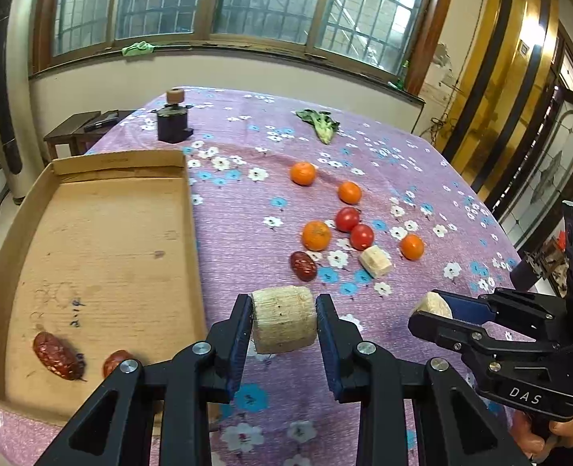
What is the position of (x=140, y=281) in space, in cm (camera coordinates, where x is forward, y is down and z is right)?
(18.8, 4.2, -12.9)

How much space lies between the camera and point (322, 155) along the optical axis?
44.7 cm

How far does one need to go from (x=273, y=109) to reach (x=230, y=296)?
0.55 meters

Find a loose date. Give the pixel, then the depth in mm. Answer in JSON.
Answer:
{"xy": [303, 265], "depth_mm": 232}

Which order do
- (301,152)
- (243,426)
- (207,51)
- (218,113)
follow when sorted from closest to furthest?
1. (243,426)
2. (301,152)
3. (218,113)
4. (207,51)

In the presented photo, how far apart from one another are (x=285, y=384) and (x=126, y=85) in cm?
166.0

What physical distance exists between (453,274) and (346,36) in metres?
1.59

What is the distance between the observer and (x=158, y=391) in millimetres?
61

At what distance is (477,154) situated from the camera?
3.721 ft

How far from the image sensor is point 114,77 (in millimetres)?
1006

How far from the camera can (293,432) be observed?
0.13 meters

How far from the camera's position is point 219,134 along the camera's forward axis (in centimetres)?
43.0

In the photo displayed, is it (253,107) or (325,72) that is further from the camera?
(325,72)

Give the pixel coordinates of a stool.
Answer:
(75, 124)

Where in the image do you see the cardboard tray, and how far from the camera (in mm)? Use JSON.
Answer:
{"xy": [94, 230], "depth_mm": 206}

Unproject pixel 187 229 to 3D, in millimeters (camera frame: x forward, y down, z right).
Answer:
(227, -4, -96)

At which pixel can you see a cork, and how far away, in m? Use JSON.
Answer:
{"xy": [174, 96], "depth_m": 0.340}

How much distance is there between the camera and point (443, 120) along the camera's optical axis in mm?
1306

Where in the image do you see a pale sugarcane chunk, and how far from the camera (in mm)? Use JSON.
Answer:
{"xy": [284, 319], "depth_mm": 110}

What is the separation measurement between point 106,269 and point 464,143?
5.776 feet

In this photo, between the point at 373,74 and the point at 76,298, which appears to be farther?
the point at 373,74

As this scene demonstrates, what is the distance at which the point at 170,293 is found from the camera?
19.1cm
